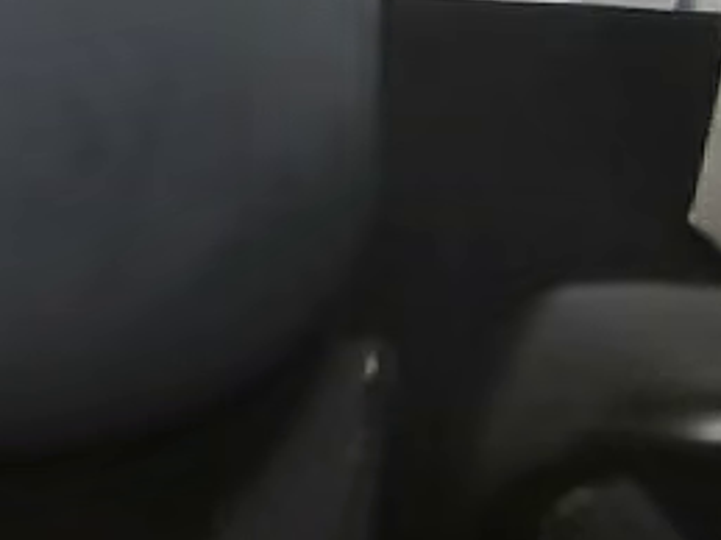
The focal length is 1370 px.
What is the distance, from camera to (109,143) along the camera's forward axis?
0.150 meters

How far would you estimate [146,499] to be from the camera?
0.551ft

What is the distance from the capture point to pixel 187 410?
0.577ft

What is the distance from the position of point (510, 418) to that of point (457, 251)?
0.381 feet

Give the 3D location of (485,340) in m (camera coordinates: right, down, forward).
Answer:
(0.018, 0.010, 0.198)

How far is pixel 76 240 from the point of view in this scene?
0.154 metres

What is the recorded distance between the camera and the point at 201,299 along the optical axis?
16.6 cm

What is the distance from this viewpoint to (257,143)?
16.1 cm

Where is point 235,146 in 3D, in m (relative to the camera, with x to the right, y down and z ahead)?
(-0.015, -0.014, 0.159)

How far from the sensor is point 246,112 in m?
0.158

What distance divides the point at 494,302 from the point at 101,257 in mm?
70

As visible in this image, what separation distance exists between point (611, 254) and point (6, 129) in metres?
0.108

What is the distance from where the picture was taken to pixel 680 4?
11.84 inches

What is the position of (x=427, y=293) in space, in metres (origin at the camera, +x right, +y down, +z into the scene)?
(0.010, 0.003, 0.206)

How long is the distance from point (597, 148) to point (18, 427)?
12.2 centimetres

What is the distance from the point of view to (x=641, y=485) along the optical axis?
0.321ft
